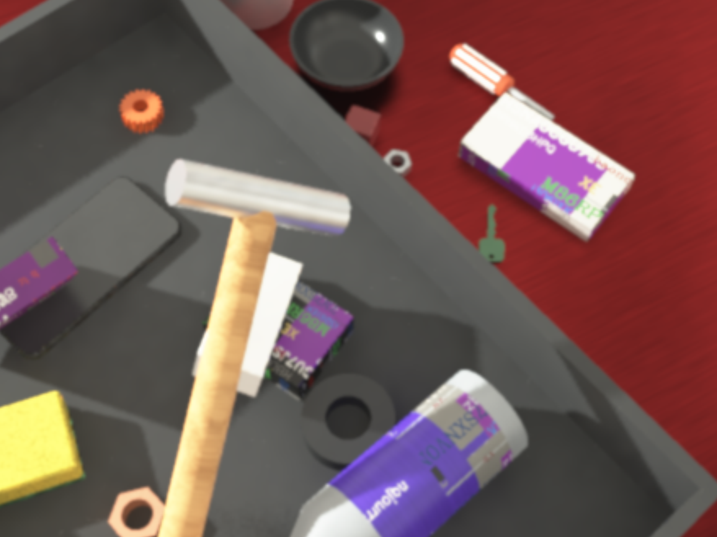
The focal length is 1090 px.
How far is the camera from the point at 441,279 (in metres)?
0.812

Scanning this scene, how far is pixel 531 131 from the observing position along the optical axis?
2.851 ft

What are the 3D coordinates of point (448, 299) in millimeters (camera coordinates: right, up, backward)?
(67, -23, -820)

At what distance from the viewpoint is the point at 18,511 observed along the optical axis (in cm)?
74.5

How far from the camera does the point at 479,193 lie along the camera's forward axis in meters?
0.866

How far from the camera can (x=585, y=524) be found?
0.745 meters

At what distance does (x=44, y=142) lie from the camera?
0.877 meters

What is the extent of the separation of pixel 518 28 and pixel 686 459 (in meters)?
0.421

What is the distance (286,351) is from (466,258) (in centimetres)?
14.1

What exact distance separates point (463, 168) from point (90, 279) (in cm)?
30.1

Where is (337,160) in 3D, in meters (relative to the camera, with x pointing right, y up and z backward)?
(-0.016, 0.082, -0.832)

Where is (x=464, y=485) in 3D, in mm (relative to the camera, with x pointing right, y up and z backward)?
(68, -139, -703)

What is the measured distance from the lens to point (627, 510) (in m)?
0.750

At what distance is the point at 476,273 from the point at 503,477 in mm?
143

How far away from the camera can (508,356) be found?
0.800 metres

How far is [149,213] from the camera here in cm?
84.1

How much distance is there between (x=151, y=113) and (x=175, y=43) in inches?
3.32
